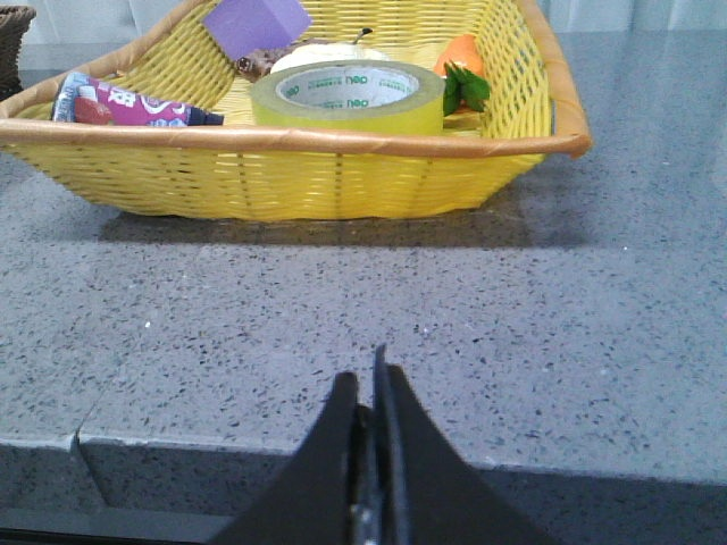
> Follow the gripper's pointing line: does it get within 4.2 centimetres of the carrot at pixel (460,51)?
no
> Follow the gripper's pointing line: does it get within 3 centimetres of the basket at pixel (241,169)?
no
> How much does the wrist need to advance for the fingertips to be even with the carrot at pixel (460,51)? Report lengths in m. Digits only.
0.359
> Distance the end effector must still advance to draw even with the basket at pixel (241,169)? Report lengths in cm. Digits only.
16.4
